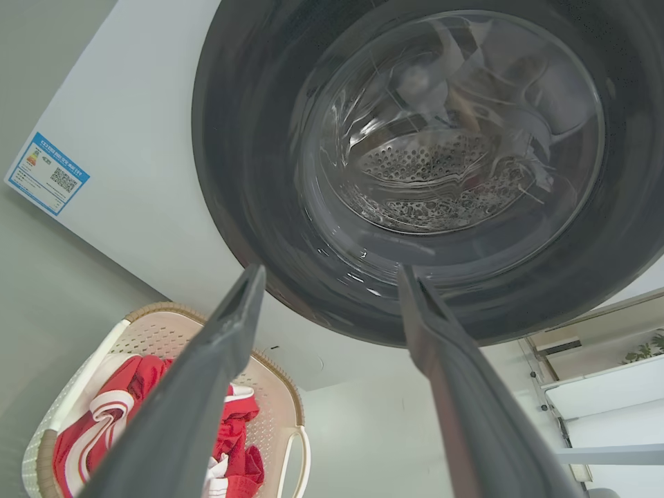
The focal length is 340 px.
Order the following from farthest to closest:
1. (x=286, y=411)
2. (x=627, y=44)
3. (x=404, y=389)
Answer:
(x=404, y=389)
(x=286, y=411)
(x=627, y=44)

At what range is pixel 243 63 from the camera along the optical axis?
287 mm

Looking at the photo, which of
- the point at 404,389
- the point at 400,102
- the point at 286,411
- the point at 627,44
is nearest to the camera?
the point at 627,44

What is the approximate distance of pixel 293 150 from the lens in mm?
354

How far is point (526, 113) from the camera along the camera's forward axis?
0.33 m

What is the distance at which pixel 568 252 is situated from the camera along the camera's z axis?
378 mm

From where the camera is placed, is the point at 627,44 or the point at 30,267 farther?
the point at 30,267

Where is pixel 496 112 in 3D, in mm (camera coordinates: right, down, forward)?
(163, -135, 339)

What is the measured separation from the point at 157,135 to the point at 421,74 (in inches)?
10.81

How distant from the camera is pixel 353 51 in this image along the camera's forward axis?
0.30 m

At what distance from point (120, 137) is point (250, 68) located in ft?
0.58

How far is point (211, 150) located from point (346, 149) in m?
0.14

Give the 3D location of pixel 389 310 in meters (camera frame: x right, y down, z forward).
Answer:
(0.079, 0.085, 0.465)

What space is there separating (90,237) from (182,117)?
0.831ft

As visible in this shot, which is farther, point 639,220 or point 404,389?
point 404,389

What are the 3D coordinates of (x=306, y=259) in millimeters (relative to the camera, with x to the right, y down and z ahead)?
(-31, 13, 420)

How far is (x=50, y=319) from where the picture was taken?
0.42 metres

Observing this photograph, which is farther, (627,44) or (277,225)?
(277,225)

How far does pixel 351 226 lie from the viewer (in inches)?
16.83

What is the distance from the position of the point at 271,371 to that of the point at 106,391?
206 millimetres

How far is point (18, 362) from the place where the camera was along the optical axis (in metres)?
0.38

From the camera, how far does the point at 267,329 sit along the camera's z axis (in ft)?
1.81

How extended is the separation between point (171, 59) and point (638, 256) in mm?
504
